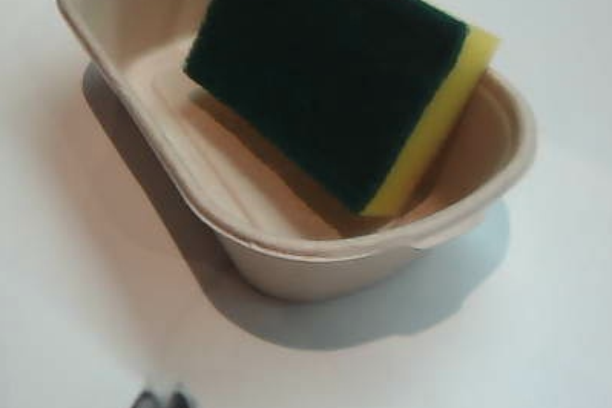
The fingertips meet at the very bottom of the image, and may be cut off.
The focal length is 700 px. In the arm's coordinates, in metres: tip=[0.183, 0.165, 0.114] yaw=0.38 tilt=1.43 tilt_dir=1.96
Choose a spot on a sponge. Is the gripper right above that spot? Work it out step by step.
Sponge: at (330, 75)
Spot straight below the gripper: below the image
Gap right in the image ≈ 0.040 m
Gap up in the image ≈ 0.149 m
Image right, in the arm's axes = (cos(yaw), sin(yaw)) = (cos(0.38), sin(0.38)) = (0.929, 0.371)
Image up, in the arm's axes = (-sin(yaw), cos(yaw)) = (-0.371, 0.929)
Move = gap right × image right + gap up × image up = 0.040 × (0.929, 0.371) + 0.149 × (-0.371, 0.929) = (-0.018, 0.153) m
Goal = tip + move = (0.183, 0.165) + (-0.018, 0.153) = (0.165, 0.318) m
Length of the move = √((-0.018)² + 0.153²) = 0.154 m
Lined up (within 0.02 m)? 0.154 ≥ 0.02, so no
